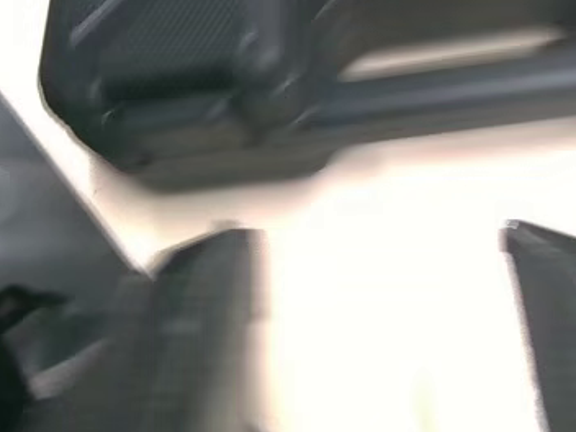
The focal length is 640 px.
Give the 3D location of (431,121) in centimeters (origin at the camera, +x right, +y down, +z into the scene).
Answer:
(3.8, -2.5, 16.8)

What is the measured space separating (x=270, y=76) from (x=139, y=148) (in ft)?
0.158

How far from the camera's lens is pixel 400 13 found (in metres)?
0.187

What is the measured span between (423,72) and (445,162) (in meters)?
0.035

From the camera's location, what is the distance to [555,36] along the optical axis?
0.618 feet

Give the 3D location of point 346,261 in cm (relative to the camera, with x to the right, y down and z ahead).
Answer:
(1.7, 1.3, 19.3)

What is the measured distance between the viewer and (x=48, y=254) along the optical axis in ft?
1.393

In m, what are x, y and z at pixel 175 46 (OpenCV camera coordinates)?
(-0.029, -0.043, 0.165)

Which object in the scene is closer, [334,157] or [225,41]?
[225,41]

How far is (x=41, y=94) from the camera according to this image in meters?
0.177

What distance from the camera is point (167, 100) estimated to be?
0.562ft

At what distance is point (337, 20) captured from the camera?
0.611 feet

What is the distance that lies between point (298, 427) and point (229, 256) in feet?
0.335

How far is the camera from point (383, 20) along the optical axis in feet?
0.625

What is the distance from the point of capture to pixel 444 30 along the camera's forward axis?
0.634 ft

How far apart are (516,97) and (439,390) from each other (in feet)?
0.263

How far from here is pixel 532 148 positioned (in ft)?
0.610

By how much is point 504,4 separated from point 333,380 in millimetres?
120

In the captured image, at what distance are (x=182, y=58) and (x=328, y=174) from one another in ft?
0.203
